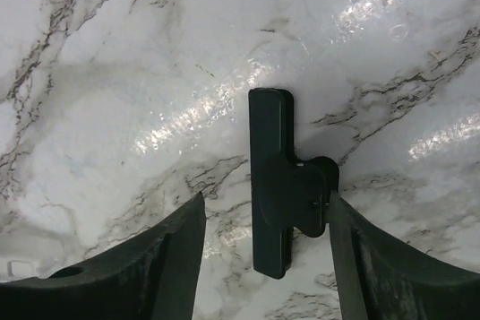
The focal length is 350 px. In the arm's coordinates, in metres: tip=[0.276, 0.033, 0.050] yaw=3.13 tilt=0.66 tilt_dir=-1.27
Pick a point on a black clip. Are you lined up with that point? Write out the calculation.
Black clip: at (292, 189)
Where the gripper would land if it went straight down: (281, 187)
Error right in the picture ≈ 0.006 m
Error up in the picture ≈ 0.000 m
Picture right, in the arm's axes = (cos(yaw), sin(yaw)) = (cos(3.13), sin(3.13)) = (-1.000, 0.012)
Picture up, in the arm's axes = (-sin(yaw), cos(yaw)) = (-0.012, -1.000)
Move = error right × picture right + error up × picture up = 0.006 × (-1.000, 0.012) + 0.000 × (-0.012, -1.000) = (-0.006, 0.000) m
Goal = tip + move = (0.276, 0.033) + (-0.006, 0.000) = (0.270, 0.033) m
Length of the move = √((-0.006)² + 0.000²) = 0.006 m
Lined up (within 0.02 m)? 0.006 < 0.02, so yes
